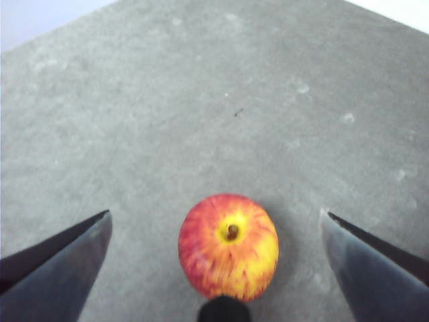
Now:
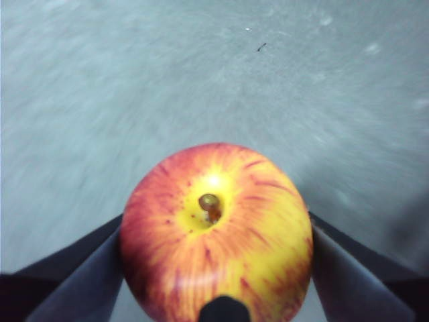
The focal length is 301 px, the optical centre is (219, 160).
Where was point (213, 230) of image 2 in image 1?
moved
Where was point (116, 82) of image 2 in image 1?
[91, 142]
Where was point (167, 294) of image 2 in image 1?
moved
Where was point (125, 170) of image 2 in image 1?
hidden
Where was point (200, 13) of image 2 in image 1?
[182, 78]
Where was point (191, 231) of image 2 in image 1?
moved
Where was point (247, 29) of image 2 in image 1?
[226, 95]
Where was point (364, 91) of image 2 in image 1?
[339, 160]
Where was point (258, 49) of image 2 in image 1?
[235, 114]
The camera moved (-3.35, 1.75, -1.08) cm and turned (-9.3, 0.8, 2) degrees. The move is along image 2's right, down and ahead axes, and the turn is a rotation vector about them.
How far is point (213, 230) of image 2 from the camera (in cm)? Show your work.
Same point in image 1: it moved, so can't triangulate
Estimated depth ≈ 8.9 cm
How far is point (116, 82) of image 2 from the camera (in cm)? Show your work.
Same point in image 1: (91, 142)
Lens distortion: small
Corrected for the turn = (91, 142) rotated by (9.3, -0.8, -2) degrees = (82, 97)
Shift in x = 82 - 116 = -34 px
Pixels from centre = 82 - 219 = -137 px
Depth = (focal length × move right - pixels from centre × move ahead) / shift = (301 × (-3.35) - (-137) × (-1.08)) / (-34) = (-1008.35 - 147.96) / (-34) = -1156.31 / (-34) = 34.0 cm
